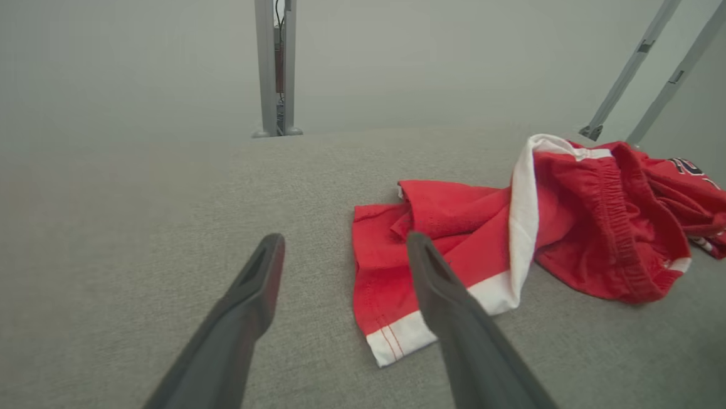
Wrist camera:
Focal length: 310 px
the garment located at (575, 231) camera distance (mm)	258
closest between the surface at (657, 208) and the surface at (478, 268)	surface at (478, 268)
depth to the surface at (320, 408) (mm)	164
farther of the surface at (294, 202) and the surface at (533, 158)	surface at (294, 202)
